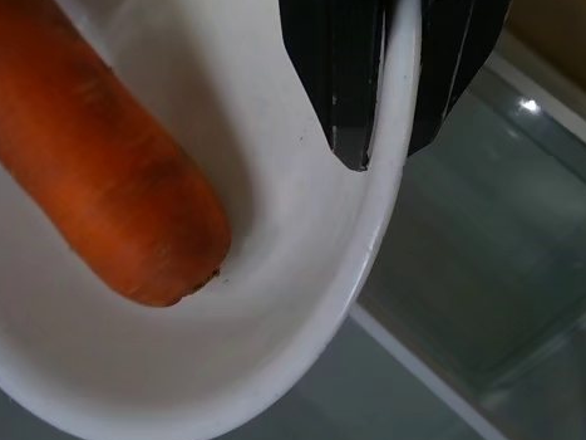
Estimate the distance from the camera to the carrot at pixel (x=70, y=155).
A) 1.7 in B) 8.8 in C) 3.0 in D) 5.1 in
D
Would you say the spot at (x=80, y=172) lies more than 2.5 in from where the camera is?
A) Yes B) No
A
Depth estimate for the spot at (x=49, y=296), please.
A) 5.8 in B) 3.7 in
A
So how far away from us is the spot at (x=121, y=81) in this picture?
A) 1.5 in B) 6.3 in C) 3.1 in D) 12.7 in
B
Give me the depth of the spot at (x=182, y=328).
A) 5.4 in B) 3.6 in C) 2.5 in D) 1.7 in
A
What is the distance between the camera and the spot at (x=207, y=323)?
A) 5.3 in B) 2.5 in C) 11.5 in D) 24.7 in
A
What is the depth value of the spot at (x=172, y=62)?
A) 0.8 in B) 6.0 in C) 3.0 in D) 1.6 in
B
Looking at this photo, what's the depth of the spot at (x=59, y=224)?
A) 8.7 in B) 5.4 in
B
